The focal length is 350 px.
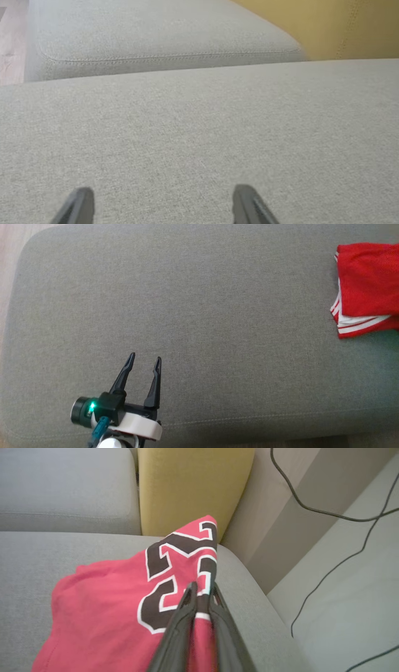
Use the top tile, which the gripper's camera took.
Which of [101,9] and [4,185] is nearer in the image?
[4,185]

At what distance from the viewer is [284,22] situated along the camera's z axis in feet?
3.017

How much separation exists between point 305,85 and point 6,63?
1.348 metres

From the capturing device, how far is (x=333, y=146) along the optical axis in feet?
1.058

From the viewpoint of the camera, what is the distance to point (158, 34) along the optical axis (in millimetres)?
686

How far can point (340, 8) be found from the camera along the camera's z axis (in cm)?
76.4

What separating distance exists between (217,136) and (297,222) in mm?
109

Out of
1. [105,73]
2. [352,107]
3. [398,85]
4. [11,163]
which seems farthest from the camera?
[105,73]

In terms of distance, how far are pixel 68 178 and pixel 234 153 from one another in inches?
5.34

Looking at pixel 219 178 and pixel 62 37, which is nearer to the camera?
pixel 219 178

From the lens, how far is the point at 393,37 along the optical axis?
0.783 m

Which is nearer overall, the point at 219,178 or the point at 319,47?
the point at 219,178

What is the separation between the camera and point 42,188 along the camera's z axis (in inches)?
9.37

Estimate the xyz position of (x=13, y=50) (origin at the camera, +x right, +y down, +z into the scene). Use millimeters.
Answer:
(-837, -283, 1560)

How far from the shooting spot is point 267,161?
292mm

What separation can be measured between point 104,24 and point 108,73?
0.408 feet

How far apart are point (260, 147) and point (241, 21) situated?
557 millimetres

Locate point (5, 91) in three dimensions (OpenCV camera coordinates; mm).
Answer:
(-225, -26, 394)

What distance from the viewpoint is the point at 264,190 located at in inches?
10.30

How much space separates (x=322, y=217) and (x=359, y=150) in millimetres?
100

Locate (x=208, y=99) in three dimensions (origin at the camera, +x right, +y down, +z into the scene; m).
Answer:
(0.009, -0.013, 0.389)

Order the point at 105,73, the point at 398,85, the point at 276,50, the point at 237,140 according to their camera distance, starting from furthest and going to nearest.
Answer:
the point at 276,50 → the point at 105,73 → the point at 398,85 → the point at 237,140

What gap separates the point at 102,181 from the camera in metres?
0.250
